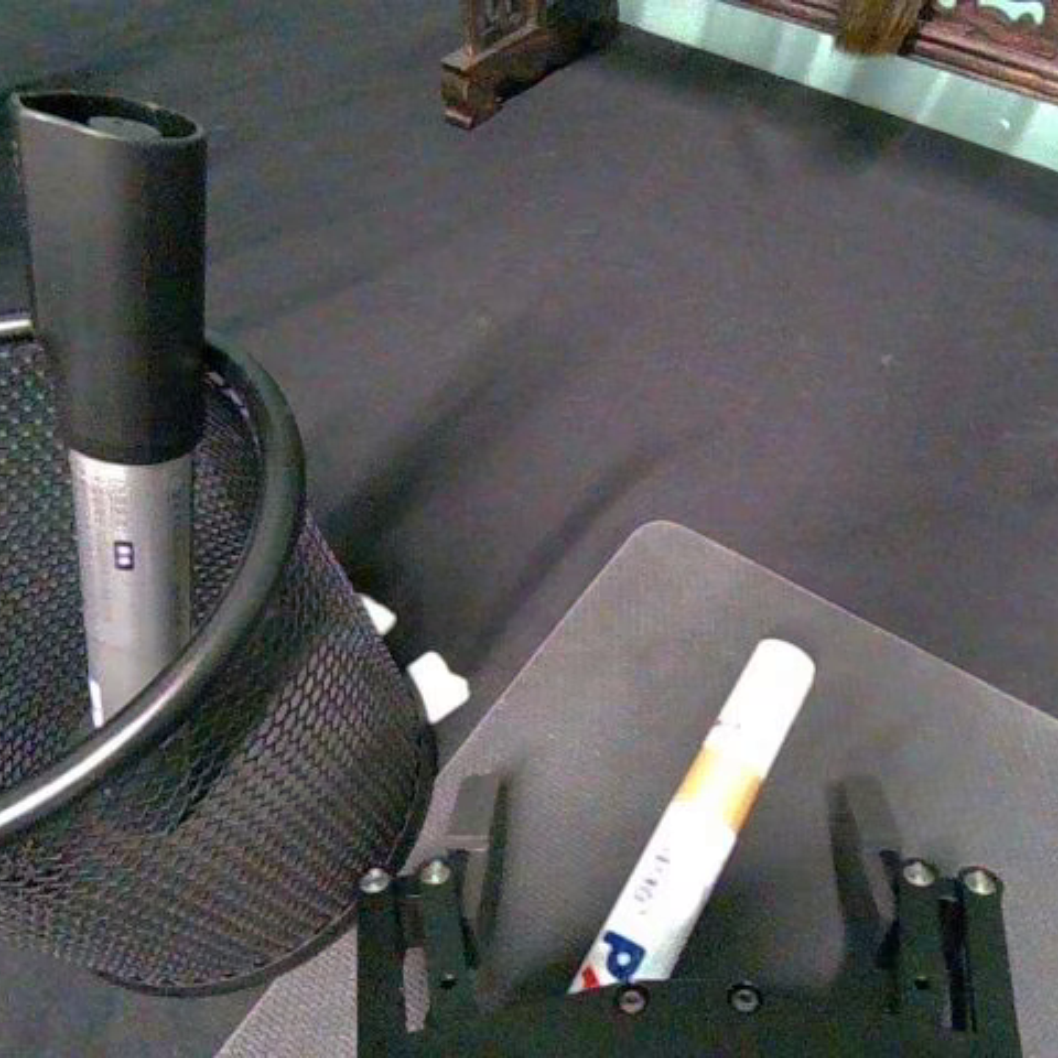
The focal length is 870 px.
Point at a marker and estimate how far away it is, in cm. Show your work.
Location: (662, 902)
Opposite edges: (667, 810), (733, 845)
Size in the image = √((733 − 667)² + (845 − 810)²) = 75 px
True size ≈ 1.5 cm
Depth = focal length × true size ÷ size in the image = 870 × 1.5 ÷ 75 = 17.4 cm
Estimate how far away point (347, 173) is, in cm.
32.3
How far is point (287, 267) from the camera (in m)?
0.291
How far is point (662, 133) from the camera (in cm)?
33.7
